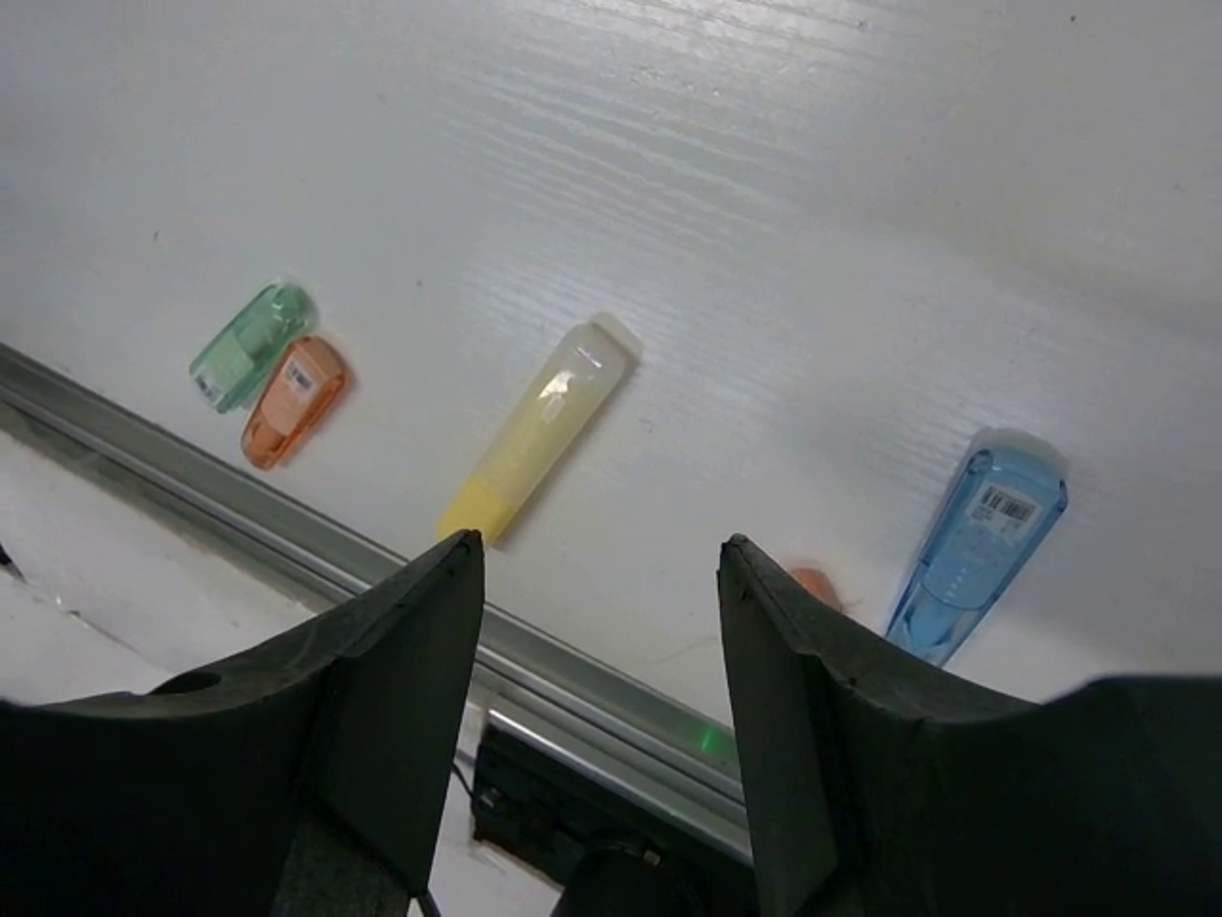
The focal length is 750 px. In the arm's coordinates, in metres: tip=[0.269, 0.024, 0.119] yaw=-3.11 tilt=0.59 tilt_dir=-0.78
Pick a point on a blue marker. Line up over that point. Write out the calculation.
Blue marker: at (1007, 495)
Spot straight below the gripper: (754, 378)
Gap right in the picture ≈ 0.076 m
Gap up in the picture ≈ -0.017 m
Picture right, in the arm's axes = (cos(yaw), sin(yaw)) = (cos(-3.11), sin(-3.11)) = (-1.000, -0.032)
Picture up, in the arm's axes = (-sin(yaw), cos(yaw)) = (0.032, -1.000)
Move = gap right × picture right + gap up × picture up = 0.076 × (-1.000, -0.032) + (-0.017) × (0.032, -1.000) = (-0.077, 0.015) m
Target = tip + move = (0.269, 0.024) + (-0.077, 0.015) = (0.192, 0.039) m
Length of the move = √((-0.077)² + 0.015²) = 0.078 m
Lined up already (within 0.02 m)? 0.078 ≥ 0.02, so no
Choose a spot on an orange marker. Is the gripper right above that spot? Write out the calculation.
Orange marker: at (308, 383)
Spot straight below the gripper: (754, 378)
Gap right in the picture ≈ -0.183 m
Gap up in the picture ≈ -0.026 m
Picture right, in the arm's axes = (cos(yaw), sin(yaw)) = (cos(-3.11), sin(-3.11)) = (-1.000, -0.032)
Picture up, in the arm's axes = (-sin(yaw), cos(yaw)) = (0.032, -1.000)
Move = gap right × picture right + gap up × picture up = -0.183 × (-1.000, -0.032) + (-0.026) × (0.032, -1.000) = (0.182, 0.032) m
Target = tip + move = (0.269, 0.024) + (0.182, 0.032) = (0.451, 0.056) m
Length of the move = √(0.182² + 0.032²) = 0.185 m
Lined up (within 0.02 m)? 0.185 ≥ 0.02, so no
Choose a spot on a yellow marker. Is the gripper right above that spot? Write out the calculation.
Yellow marker: at (596, 354)
Spot straight below the gripper: (754, 378)
Gap right in the picture ≈ -0.053 m
Gap up in the picture ≈ 0.002 m
Picture right, in the arm's axes = (cos(yaw), sin(yaw)) = (cos(-3.11), sin(-3.11)) = (-1.000, -0.032)
Picture up, in the arm's axes = (-sin(yaw), cos(yaw)) = (0.032, -1.000)
Move = gap right × picture right + gap up × picture up = -0.053 × (-1.000, -0.032) + 0.002 × (0.032, -1.000) = (0.053, 0.000) m
Target = tip + move = (0.269, 0.024) + (0.053, 0.000) = (0.322, 0.024) m
Length of the move = √(0.053² + 0.000²) = 0.053 m
Lined up (within 0.02 m)? 0.053 ≥ 0.02, so no
